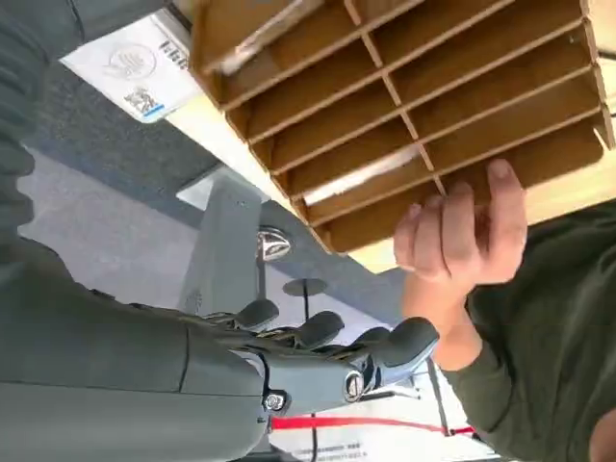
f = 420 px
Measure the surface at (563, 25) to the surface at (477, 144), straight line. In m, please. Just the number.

0.079

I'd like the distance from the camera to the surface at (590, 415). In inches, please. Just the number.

25.4

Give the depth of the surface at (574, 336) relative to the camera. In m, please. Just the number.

0.705

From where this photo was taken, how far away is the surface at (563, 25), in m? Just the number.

0.211

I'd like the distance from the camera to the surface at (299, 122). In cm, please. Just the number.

29.2

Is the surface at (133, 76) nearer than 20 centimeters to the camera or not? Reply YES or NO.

NO

